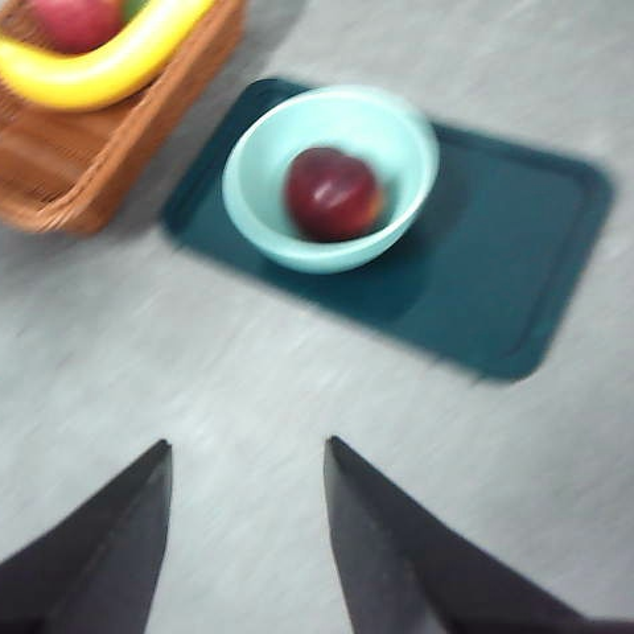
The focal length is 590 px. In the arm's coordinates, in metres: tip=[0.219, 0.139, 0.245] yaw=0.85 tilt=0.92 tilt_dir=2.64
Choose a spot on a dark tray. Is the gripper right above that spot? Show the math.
Dark tray: pixel (498, 278)
Going straight down, the gripper lands at: (356, 577)
Offset right in the image ≈ 0.099 m
Offset up in the image ≈ 0.163 m
Image right, in the arm's axes = (cos(yaw), sin(yaw)) = (cos(0.85), sin(0.85)) = (0.660, 0.751)
Image up, in the arm's axes = (-sin(yaw), cos(yaw)) = (-0.751, 0.660)
Move = offset right × image right + offset up × image up = 0.099 × (0.660, 0.751) + 0.163 × (-0.751, 0.660) = (-0.057, 0.182) m
New position = tip + move = (0.219, 0.139) + (-0.057, 0.182) = (0.162, 0.321) m
Length of the move = √((-0.057)² + 0.182²) = 0.191 m
Lined up (within 0.02 m)? 0.191 ≥ 0.02, so no
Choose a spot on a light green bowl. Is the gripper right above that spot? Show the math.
Light green bowl: pixel (263, 172)
Going straight down, the gripper lands at: (356, 577)
Offset right in the image ≈ -0.035 m
Offset up in the image ≈ 0.240 m
Image right, in the arm's axes = (cos(yaw), sin(yaw)) = (cos(0.85), sin(0.85)) = (0.660, 0.751)
Image up, in the arm's axes = (-sin(yaw), cos(yaw)) = (-0.751, 0.660)
Move = offset right × image right + offset up × image up = -0.035 × (0.660, 0.751) + 0.240 × (-0.751, 0.660) = (-0.203, 0.132) m
New position = tip + move = (0.219, 0.139) + (-0.203, 0.132) = (0.016, 0.271) m
Length of the move = √((-0.203)² + 0.132²) = 0.242 m
Lined up (within 0.02 m)? 0.242 ≥ 0.02, so no
